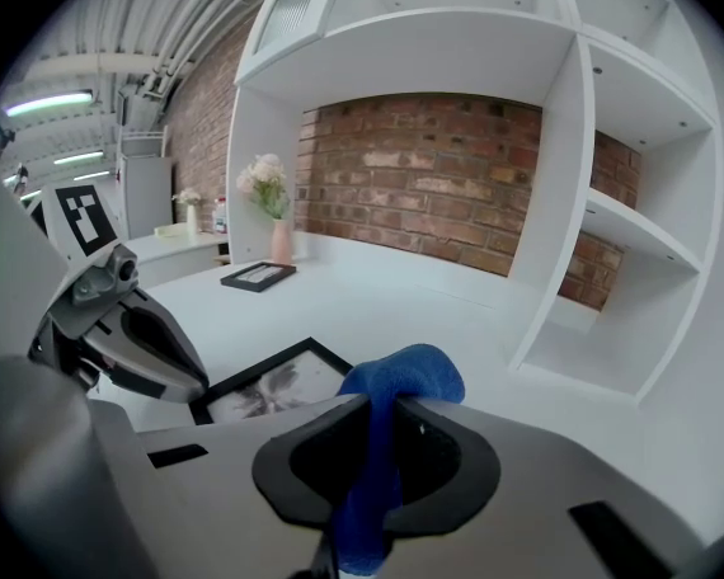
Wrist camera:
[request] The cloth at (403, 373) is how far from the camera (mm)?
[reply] approx. 98 millimeters
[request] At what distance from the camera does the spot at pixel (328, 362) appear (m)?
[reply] approx. 0.201 meters
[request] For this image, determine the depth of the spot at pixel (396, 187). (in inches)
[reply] approx. 20.4 inches
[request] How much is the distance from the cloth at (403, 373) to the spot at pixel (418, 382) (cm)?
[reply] approx. 1.0 centimeters
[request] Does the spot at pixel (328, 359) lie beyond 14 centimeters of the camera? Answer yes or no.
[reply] yes
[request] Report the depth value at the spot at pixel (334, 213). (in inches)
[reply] approx. 25.7 inches
